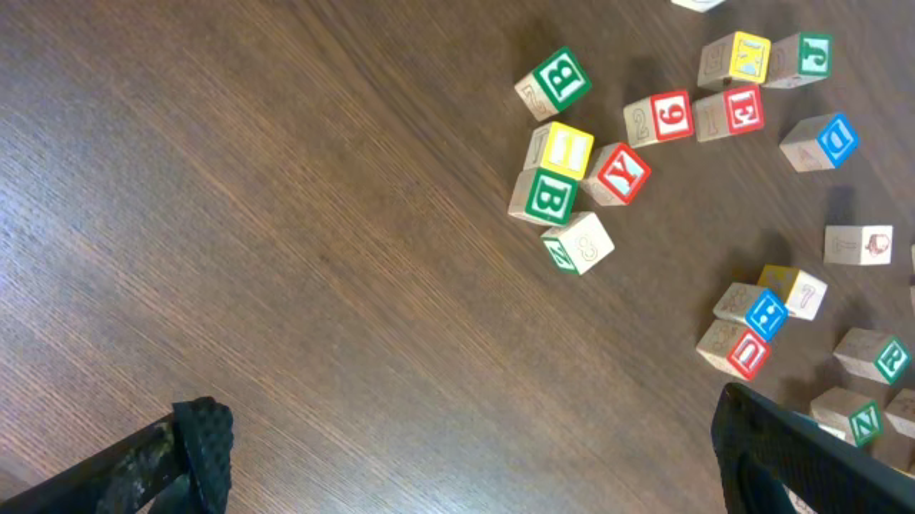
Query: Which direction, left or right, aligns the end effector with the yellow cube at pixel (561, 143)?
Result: right
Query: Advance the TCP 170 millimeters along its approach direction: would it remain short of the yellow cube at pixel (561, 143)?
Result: yep
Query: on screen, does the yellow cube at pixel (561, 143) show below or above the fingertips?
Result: above
